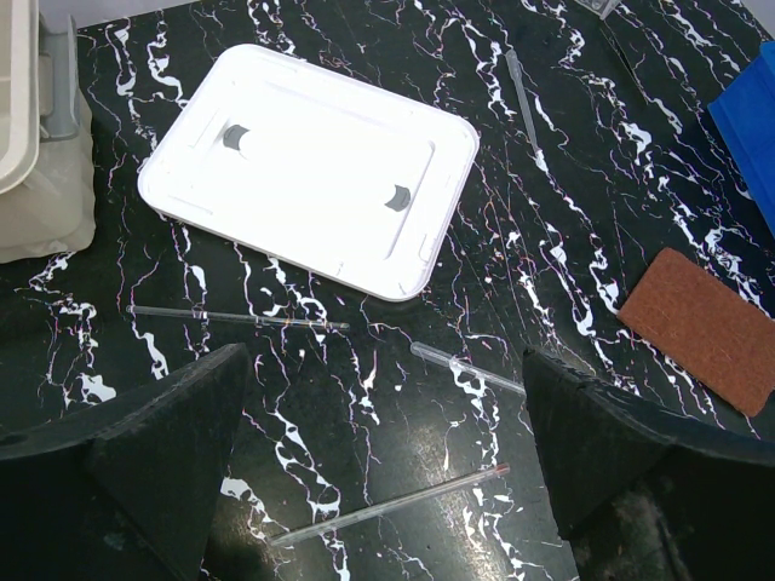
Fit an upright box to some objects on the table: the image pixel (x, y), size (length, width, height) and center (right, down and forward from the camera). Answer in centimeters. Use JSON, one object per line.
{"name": "white plastic lid", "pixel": [344, 179], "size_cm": [28.9, 21.6, 1.8], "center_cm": [-7.1, -12.6, 47.7]}

